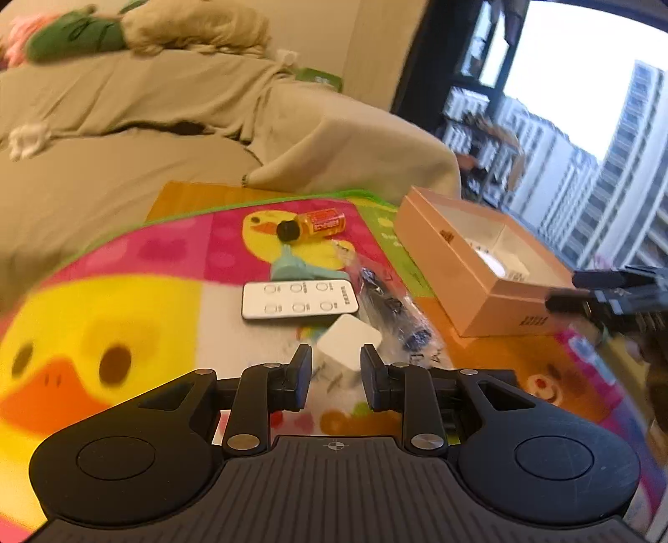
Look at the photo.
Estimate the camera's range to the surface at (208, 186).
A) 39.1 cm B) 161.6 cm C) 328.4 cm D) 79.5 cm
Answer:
A
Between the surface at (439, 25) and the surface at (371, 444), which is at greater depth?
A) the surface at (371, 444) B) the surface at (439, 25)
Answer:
B
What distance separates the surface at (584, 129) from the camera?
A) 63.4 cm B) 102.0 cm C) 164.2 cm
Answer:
C
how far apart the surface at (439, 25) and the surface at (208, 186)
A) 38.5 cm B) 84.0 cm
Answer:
B
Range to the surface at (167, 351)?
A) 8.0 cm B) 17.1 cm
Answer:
B
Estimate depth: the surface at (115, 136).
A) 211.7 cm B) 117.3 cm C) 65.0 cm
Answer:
C
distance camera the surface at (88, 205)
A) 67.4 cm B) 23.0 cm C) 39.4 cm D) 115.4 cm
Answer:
C
